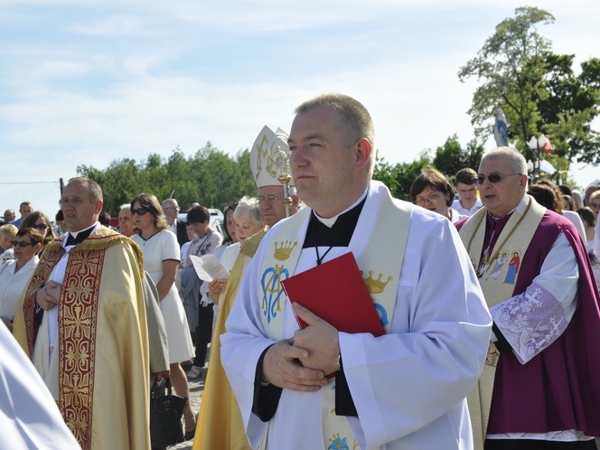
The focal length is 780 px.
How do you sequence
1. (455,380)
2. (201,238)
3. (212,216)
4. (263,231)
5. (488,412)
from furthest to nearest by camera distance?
(212,216)
(201,238)
(263,231)
(488,412)
(455,380)

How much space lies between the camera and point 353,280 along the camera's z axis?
9.70 ft

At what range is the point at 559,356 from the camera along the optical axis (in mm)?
4334

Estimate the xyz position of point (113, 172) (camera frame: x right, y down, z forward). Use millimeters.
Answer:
(-16047, -4546, 67393)

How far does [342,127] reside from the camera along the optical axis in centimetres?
309

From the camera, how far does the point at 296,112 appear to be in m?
3.20

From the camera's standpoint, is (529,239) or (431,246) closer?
(431,246)

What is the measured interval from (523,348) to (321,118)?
1.91 m

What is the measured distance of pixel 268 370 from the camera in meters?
2.99

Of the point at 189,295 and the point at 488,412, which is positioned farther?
the point at 189,295

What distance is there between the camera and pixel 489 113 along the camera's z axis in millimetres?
43363

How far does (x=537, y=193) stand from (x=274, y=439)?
3130 millimetres

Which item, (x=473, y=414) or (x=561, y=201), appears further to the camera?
(x=561, y=201)

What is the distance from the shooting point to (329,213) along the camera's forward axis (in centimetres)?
323

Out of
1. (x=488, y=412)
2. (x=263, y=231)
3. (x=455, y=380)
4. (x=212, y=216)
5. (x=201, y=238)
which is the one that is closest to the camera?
(x=455, y=380)

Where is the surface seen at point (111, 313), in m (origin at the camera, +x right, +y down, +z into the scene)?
(-1.41, 0.66, 5.86)

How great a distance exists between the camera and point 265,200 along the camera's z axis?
547 cm

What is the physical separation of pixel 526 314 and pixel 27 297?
12.6 ft

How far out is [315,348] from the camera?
9.41 feet

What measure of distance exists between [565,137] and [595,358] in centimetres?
4111

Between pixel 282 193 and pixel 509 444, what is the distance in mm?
2226

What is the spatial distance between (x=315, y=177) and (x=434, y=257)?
0.56m

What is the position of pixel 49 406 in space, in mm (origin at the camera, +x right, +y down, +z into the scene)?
(-448, 324, 1400)
